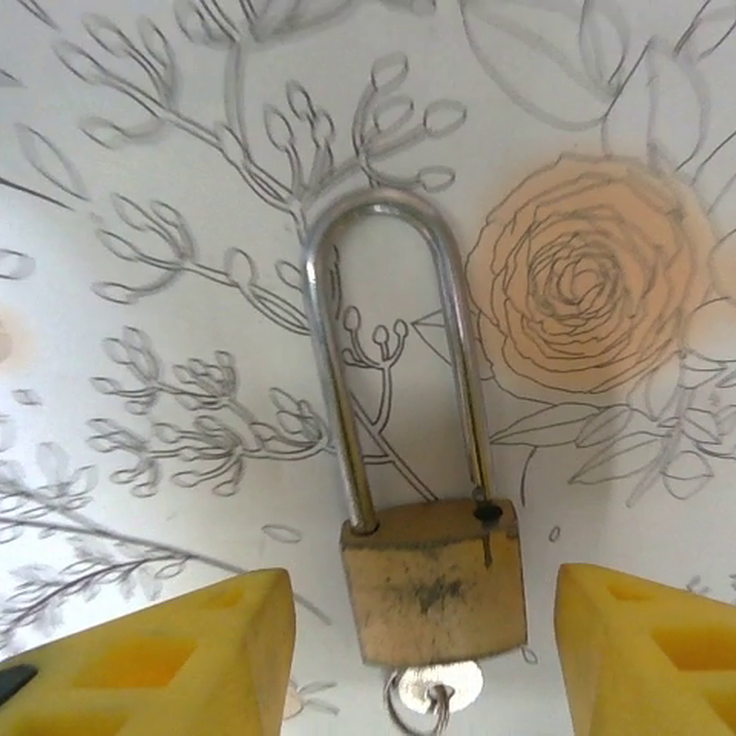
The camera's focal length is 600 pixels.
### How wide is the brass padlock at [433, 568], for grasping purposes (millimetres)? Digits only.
26

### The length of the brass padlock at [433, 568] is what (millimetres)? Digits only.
79

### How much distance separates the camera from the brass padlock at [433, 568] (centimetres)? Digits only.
9.7

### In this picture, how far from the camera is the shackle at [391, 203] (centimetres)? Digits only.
9.0

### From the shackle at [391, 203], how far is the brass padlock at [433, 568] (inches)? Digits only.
2.3

